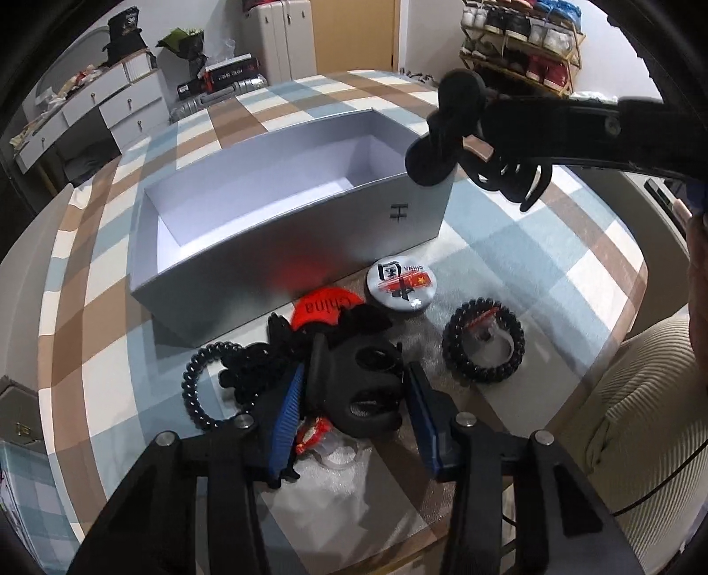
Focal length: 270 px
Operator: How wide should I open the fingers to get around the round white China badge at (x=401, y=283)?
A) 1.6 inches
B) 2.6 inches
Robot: A
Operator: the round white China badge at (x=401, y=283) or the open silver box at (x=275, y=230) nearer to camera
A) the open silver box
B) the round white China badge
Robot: A
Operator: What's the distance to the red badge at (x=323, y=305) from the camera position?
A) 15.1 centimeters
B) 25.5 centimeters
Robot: A
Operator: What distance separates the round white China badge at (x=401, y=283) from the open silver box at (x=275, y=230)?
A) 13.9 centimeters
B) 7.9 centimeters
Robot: B
